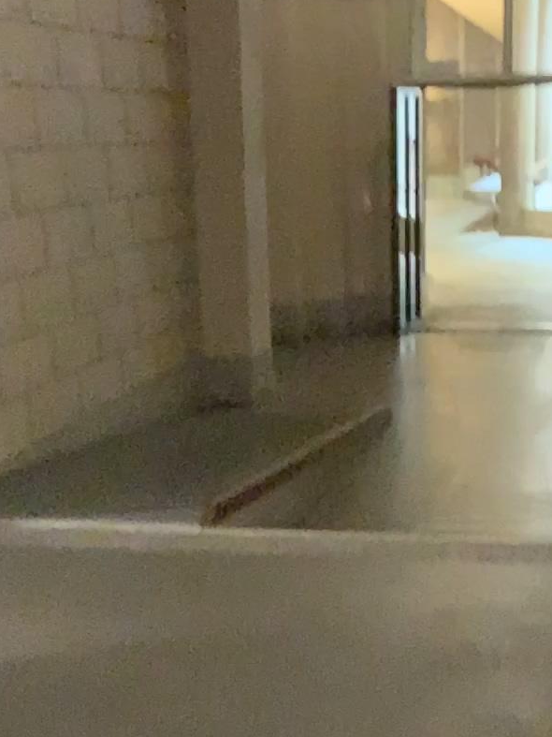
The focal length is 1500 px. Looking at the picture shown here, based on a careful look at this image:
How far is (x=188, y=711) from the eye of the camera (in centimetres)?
386

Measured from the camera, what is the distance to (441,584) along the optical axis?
15.7ft

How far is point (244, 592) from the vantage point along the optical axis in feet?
15.7

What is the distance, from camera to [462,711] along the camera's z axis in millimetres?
3789
